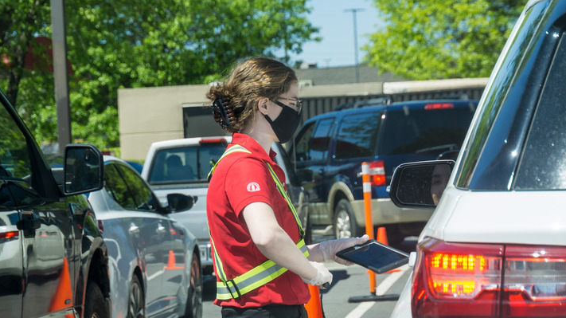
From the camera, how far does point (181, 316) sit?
297 inches

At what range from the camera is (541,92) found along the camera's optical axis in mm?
1978

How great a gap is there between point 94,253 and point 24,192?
119 cm

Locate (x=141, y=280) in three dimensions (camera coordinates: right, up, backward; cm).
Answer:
(-104, -89, -642)

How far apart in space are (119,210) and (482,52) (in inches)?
1180

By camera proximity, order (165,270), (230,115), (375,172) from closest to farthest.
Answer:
1. (230,115)
2. (165,270)
3. (375,172)

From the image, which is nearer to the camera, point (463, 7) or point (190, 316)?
point (190, 316)

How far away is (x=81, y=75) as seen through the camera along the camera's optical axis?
40.4 meters

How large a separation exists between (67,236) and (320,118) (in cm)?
1051

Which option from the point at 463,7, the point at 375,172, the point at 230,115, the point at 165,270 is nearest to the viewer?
the point at 230,115

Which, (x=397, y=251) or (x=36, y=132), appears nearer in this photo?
(x=397, y=251)

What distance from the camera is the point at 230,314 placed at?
3.04 meters

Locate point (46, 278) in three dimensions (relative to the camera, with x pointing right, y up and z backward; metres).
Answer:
(-1.02, -0.51, -3.79)

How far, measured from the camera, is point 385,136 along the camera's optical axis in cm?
1258

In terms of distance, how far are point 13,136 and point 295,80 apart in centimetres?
188

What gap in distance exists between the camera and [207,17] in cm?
4174

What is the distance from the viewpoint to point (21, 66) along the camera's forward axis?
54.6 ft

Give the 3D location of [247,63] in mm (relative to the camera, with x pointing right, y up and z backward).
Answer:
(-128, 342, -3149)

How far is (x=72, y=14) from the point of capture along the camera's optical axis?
16.9 meters

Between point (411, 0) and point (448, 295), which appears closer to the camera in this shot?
point (448, 295)

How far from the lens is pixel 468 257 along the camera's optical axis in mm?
1874

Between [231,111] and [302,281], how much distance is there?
65cm

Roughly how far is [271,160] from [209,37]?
39641 millimetres
